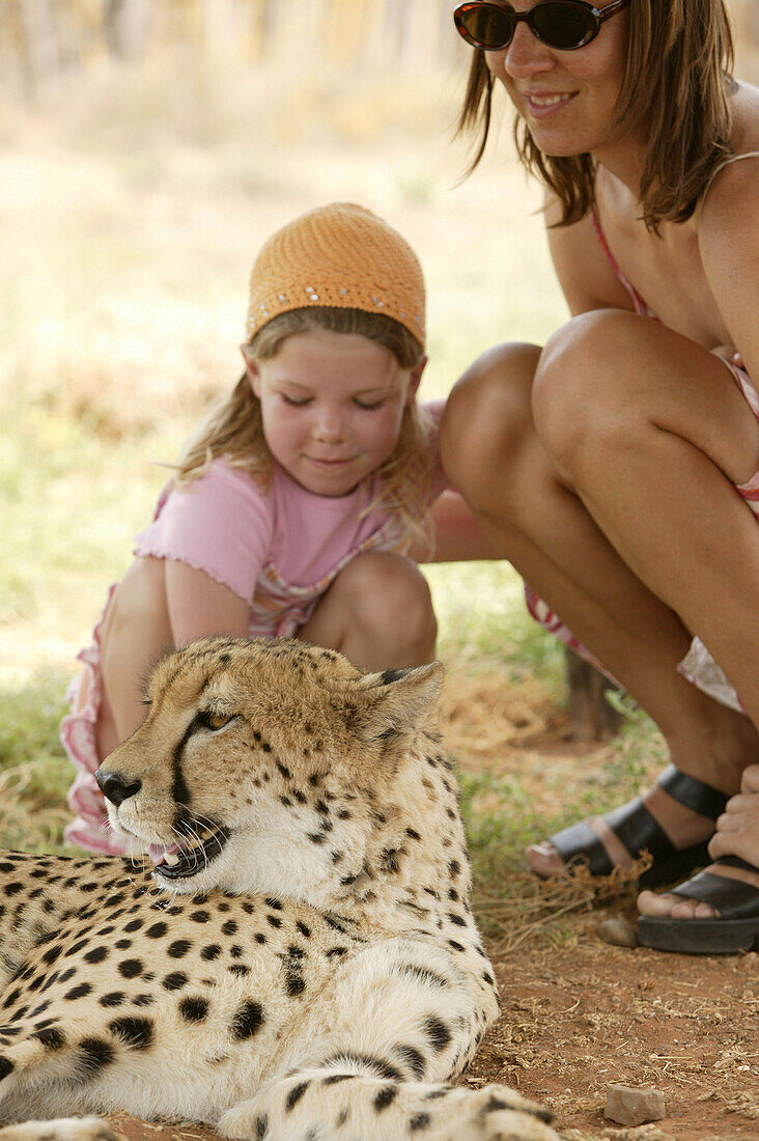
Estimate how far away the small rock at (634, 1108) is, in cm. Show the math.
Endpoints: (605, 1104), (665, 1112)
True size ≈ 4.6 cm
Size in pixels = sqrt((665 - 605)^2 + (1112 - 1104)^2) = 61 px
Focal length ≈ 2820 px
Distance = focal length * true size / size in pixels = 2820 * 4.6 / 61 = 212.7 cm
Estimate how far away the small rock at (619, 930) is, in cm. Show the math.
Endpoints: (597, 932), (636, 932)
True size ≈ 3.3 cm
Size in pixels = 636 - 597 = 39 px
Distance = focal length * true size / size in pixels = 2820 * 3.3 / 39 = 238.6 cm
